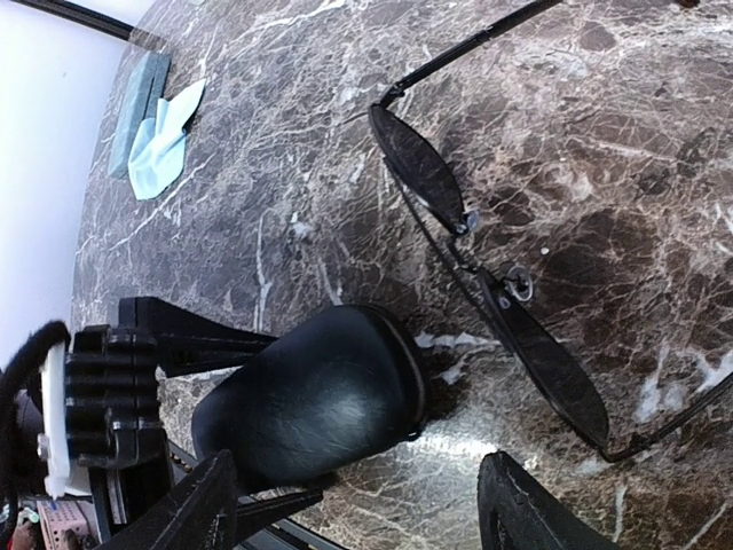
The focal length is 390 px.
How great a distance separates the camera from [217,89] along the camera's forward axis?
310mm

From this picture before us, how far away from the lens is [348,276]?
0.190 metres

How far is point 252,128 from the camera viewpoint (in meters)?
0.261

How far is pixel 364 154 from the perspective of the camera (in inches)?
7.56

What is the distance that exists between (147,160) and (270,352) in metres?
0.308

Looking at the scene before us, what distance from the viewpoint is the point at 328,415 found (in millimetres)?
136

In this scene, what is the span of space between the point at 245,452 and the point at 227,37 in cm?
35.7

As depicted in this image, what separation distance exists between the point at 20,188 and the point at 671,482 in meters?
0.923

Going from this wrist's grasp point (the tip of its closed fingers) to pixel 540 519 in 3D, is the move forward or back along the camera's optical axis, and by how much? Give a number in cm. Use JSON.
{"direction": "back", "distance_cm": 3.4}

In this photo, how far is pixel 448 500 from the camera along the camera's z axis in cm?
14.2

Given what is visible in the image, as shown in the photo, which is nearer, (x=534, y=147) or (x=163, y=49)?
(x=534, y=147)

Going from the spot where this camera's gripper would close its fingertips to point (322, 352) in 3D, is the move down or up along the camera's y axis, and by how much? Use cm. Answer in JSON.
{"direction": "up", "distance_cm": 2.3}

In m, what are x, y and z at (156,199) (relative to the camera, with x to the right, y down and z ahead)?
(-0.203, -0.077, 0.361)

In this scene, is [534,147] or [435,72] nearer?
[534,147]

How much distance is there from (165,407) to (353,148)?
10.49 inches

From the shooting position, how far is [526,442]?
127 mm

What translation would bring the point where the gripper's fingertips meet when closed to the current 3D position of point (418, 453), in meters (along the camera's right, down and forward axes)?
(0.026, 0.024, 0.061)

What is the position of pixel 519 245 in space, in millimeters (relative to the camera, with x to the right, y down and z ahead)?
(62, -11, 139)

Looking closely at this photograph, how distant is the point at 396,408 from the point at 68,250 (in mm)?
773

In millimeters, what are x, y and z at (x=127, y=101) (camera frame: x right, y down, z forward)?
(-283, -216, 398)

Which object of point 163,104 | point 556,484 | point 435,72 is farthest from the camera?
point 163,104

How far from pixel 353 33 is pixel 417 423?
0.707 feet

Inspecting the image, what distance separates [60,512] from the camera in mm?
509

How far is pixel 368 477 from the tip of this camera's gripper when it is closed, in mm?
86

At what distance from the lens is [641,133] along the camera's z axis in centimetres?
11.1

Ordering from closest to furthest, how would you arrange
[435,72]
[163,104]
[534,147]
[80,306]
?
1. [534,147]
2. [435,72]
3. [163,104]
4. [80,306]

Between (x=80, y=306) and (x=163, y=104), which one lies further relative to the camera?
(x=80, y=306)
